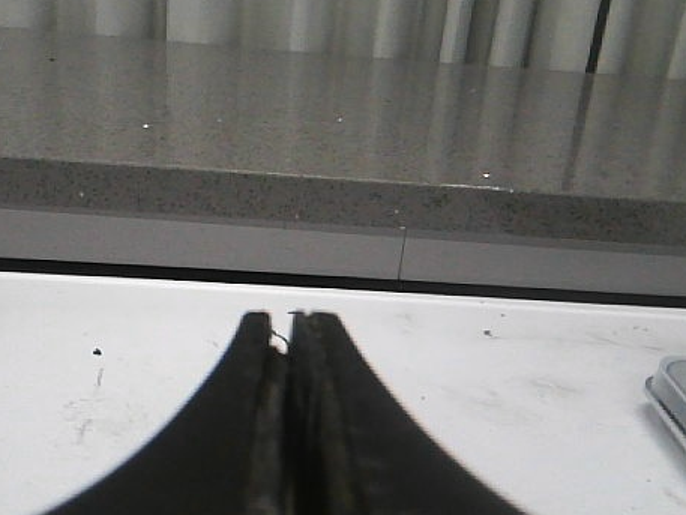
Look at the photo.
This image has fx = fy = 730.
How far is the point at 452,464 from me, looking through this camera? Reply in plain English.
79 mm.
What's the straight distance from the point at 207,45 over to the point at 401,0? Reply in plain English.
My estimate is 304 mm.
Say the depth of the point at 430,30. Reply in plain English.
Its depth is about 1133 mm.
